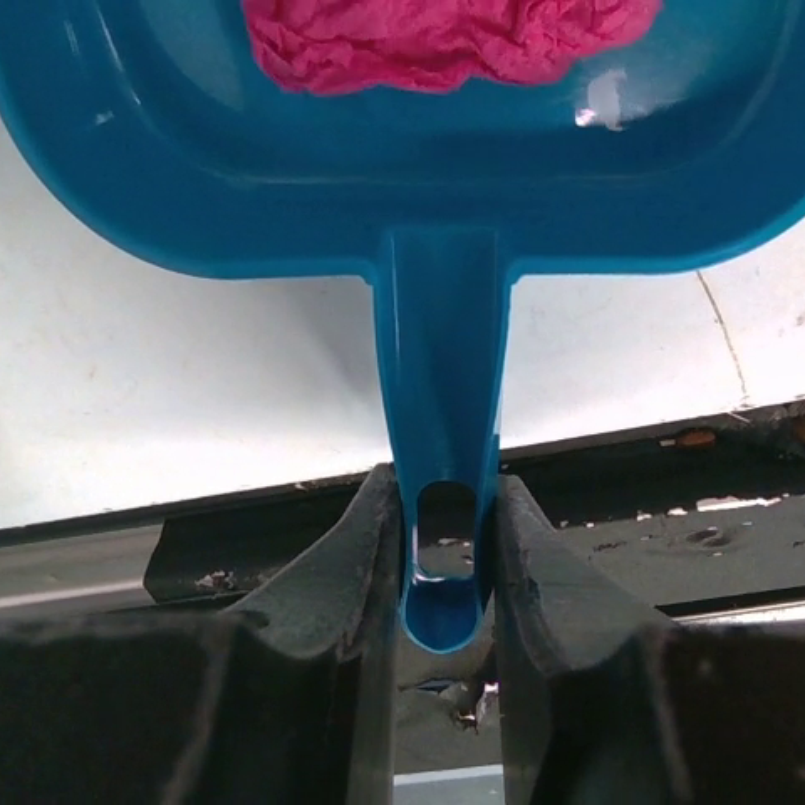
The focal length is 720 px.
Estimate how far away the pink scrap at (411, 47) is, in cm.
10.8
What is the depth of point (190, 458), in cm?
16.3
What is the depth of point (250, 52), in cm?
11.0
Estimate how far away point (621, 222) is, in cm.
11.1
